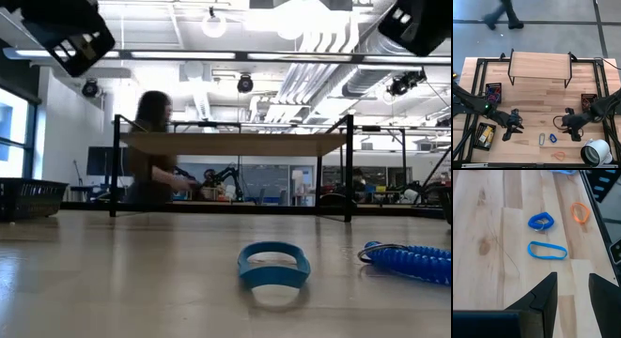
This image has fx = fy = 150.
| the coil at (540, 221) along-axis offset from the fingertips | 0.231 m. |
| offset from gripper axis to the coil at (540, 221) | 0.049 m to the left / 0.014 m up. |
